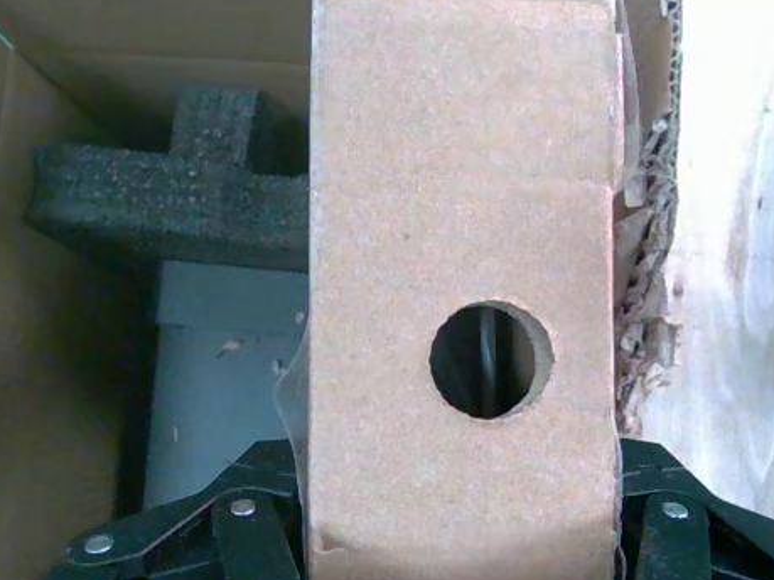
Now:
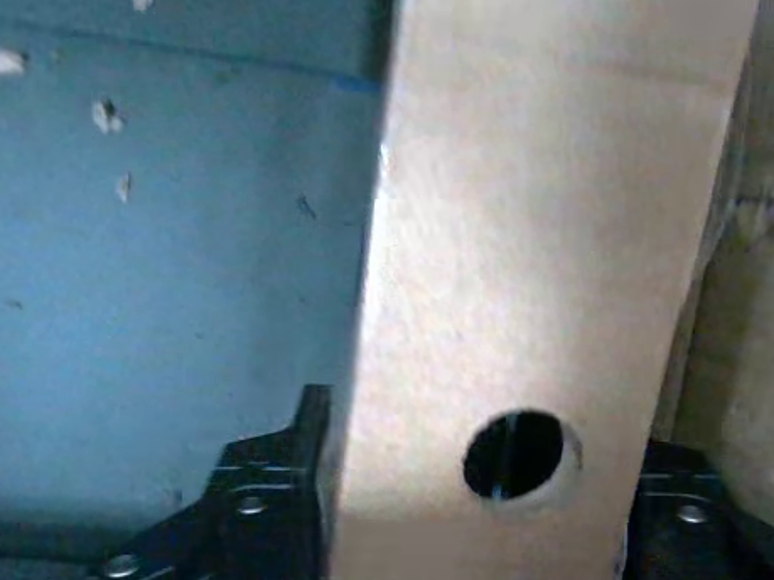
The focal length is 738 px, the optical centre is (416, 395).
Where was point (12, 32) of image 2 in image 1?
[237, 333]
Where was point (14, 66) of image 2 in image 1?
[236, 346]
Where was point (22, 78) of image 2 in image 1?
[239, 351]
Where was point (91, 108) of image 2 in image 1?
[270, 364]
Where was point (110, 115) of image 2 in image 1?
[278, 367]
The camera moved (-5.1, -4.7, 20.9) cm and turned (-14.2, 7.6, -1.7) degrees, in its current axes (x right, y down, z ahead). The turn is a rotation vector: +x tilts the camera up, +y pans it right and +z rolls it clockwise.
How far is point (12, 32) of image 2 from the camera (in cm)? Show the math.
Same point in image 1: (237, 333)
Lens distortion: small
Without the rotation = (237, 333) rotated by (14.2, -7.6, 1.7) degrees = (120, 126)
Shift in x = 120 - 12 = 108 px
Pixels from centre = 120 - 416 = -296 px
Depth = (focal length · move right - pixels from centre · move ahead) / shift = (738 · (-5.1) - (-296) · 20.9) / 108 = (-3763.8 - (-6186.4)) / 108 = 2422.6 / 108 = 22.4 cm
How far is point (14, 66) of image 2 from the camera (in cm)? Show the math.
Same point in image 1: (236, 346)
Lens distortion: small
Without the rotation = (236, 346) rotated by (14.2, -7.6, 1.7) degrees = (120, 141)
Shift in x = 120 - 14 = 106 px
Pixels from centre = 120 - 416 = -296 px
Depth = (focal length · move right - pixels from centre · move ahead) / shift = (738 · (-5.1) - (-296) · 20.9) / 106 = (-3763.8 - (-6186.4)) / 106 = 2422.6 / 106 = 22.9 cm
